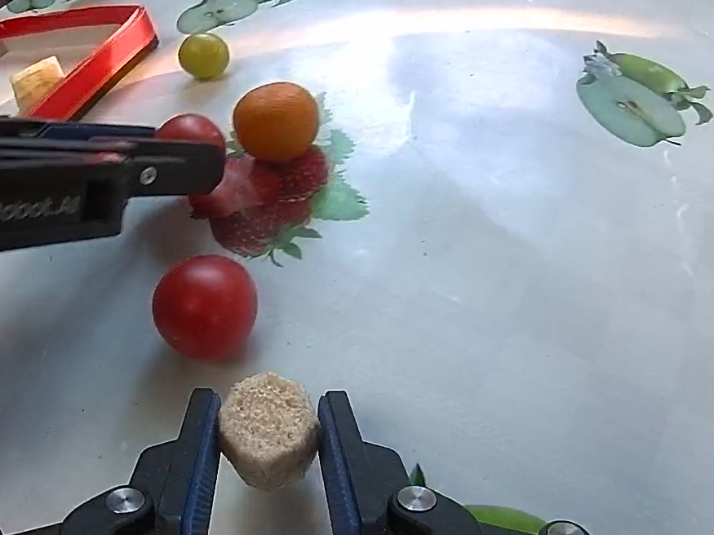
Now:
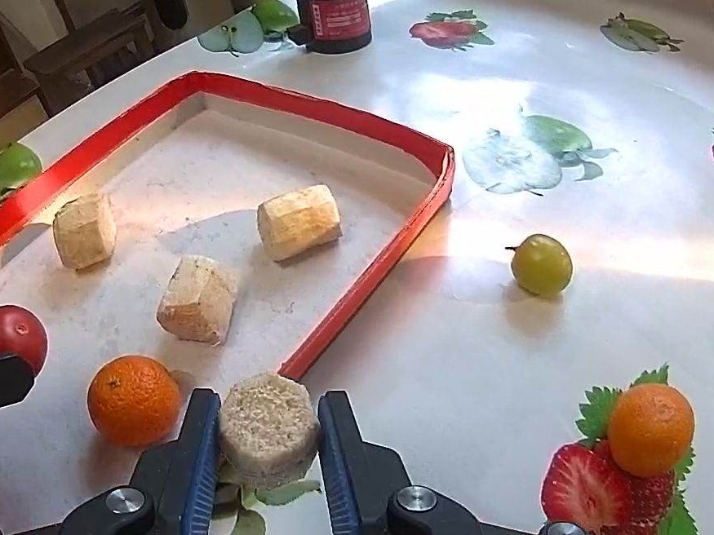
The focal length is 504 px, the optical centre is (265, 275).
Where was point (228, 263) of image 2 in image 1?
out of view
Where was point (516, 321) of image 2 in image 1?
[187, 99]
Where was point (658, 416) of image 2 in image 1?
[264, 97]
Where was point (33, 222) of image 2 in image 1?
out of view
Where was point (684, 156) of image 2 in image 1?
out of view
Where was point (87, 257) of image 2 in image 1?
out of view
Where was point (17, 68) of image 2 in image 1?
out of view
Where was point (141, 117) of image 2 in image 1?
out of view
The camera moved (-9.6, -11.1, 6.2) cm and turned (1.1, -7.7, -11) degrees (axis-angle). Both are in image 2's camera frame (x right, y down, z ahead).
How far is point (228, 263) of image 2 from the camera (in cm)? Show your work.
Match in image 1: out of view, so can't triangulate
Depth ≈ 24.6 cm
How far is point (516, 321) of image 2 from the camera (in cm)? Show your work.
Match in image 1: (187, 99)
Lens distortion: too large to triangulate
Depth ≈ 19.6 cm
